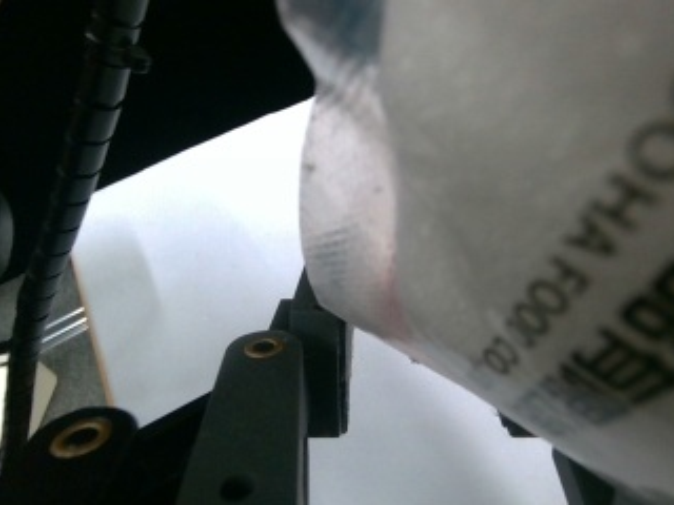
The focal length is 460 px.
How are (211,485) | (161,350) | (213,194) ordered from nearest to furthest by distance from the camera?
(211,485)
(161,350)
(213,194)

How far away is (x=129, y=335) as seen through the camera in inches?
10.92

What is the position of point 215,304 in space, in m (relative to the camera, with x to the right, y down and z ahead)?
(-0.071, 0.031, 0.279)

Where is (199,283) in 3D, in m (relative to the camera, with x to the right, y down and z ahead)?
(-0.085, 0.019, 0.292)

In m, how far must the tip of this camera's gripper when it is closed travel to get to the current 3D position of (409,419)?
0.122

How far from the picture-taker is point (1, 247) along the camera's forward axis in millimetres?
230

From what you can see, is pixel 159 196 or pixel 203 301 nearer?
pixel 203 301

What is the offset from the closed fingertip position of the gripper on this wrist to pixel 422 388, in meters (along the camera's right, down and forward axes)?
(0.023, 0.059, 0.107)

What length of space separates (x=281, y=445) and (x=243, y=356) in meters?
0.021

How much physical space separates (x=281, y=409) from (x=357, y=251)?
0.029 metres

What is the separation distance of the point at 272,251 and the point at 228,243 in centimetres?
3.3

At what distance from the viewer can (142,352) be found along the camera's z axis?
10.52 inches

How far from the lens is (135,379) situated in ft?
0.842

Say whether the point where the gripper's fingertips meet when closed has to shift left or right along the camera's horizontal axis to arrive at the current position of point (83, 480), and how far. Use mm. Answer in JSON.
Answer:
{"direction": "left", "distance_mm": 50}

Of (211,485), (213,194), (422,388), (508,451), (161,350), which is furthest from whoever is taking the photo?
(213,194)

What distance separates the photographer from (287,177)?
1.118 feet

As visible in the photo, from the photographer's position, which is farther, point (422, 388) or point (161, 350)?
point (161, 350)

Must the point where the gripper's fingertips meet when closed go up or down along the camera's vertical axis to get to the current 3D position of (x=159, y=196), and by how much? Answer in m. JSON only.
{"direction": "up", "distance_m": 0.048}

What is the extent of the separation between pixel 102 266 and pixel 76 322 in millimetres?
1014

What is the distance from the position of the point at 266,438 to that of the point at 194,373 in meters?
0.204

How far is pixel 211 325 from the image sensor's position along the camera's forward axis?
0.885 ft

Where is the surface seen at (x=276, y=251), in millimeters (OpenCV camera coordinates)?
(-37, -1, 297)

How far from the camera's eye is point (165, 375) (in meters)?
0.255

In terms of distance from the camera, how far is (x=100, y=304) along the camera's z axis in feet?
0.978

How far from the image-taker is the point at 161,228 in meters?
0.331

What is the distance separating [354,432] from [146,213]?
228mm
